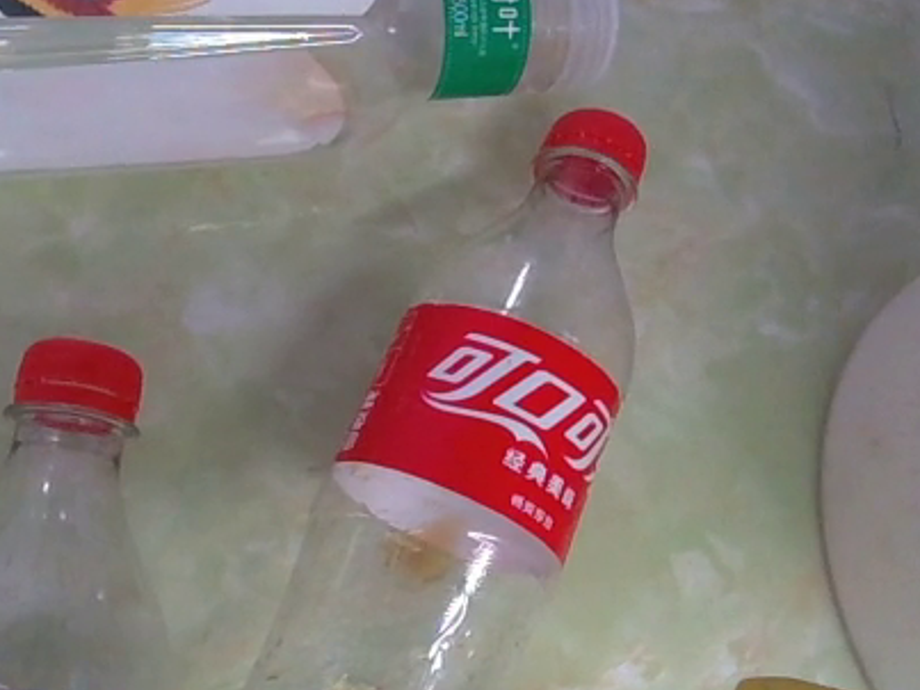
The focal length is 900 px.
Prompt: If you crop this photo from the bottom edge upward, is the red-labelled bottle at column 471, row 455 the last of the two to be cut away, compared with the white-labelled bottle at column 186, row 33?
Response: No.

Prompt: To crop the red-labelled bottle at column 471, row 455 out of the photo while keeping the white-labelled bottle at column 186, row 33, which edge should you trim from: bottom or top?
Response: Bottom.

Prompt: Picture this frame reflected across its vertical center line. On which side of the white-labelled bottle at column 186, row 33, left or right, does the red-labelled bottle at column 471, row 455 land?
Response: Left.

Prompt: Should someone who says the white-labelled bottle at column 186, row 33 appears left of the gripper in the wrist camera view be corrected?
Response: No.

